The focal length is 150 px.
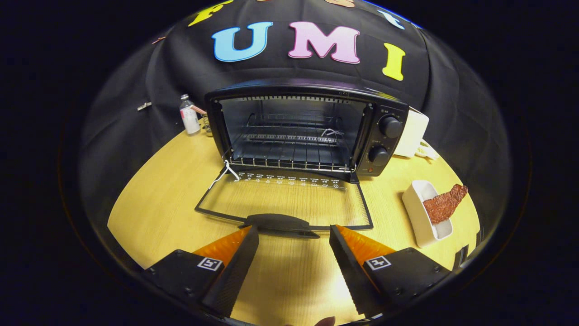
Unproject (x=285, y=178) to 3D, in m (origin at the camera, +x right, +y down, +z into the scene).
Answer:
(-0.017, 0.023, 0.301)

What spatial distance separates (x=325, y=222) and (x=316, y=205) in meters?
0.039

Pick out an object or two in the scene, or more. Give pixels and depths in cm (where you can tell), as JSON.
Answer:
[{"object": "wire rack", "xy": [289, 161]}, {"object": "black toaster oven", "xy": [308, 126]}, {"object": "white oblong dish", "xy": [418, 215]}, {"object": "small bottle", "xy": [189, 116], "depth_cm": 42.7}, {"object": "door handle", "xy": [280, 223], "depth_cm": 19.4}]

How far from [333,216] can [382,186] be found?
0.143 metres

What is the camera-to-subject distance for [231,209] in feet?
0.786

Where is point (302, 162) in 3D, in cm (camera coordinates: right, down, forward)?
(1.6, -1.3, 26.8)

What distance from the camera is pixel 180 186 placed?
28.1 cm

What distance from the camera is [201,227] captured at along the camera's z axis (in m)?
0.205

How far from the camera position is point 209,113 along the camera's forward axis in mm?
208

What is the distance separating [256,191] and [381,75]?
0.856 m

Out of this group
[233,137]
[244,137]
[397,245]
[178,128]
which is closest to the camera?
[397,245]

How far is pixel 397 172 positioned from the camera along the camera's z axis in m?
0.310

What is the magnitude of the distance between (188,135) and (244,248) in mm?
612

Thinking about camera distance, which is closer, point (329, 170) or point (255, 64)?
point (329, 170)

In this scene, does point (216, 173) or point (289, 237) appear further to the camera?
point (216, 173)

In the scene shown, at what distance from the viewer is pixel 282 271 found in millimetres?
154

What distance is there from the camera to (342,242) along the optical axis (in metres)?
0.105

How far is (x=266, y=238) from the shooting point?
200 millimetres
